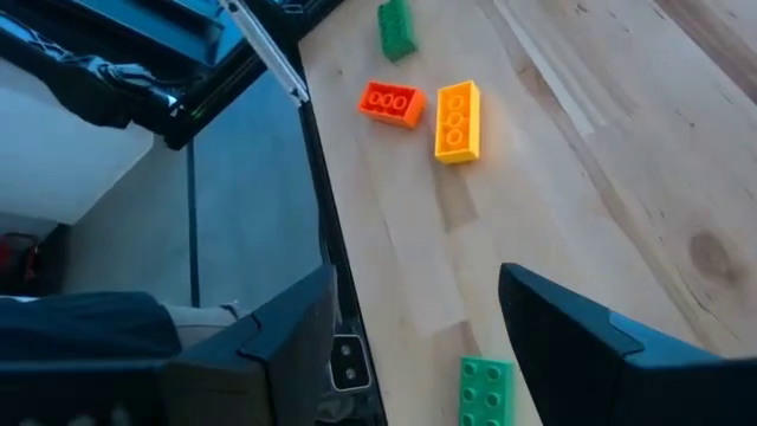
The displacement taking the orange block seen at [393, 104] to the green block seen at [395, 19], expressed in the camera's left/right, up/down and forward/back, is 0.3 centimeters right, 10.2 centimeters up and 3.7 centimeters forward.
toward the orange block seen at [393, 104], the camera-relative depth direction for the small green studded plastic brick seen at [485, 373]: farther
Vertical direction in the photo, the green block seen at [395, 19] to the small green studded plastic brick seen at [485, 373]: down.
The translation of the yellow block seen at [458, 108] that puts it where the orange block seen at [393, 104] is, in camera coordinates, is 5.5 centimeters left, 1.5 centimeters up and 4.2 centimeters forward.
